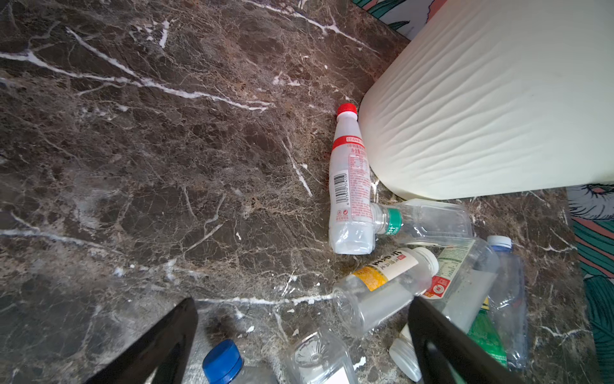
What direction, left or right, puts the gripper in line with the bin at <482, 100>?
The answer is right.
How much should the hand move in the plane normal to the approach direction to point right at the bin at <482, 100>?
Move the gripper 16.1cm right and 6.6cm up.
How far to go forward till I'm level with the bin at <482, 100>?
About 14.1cm.
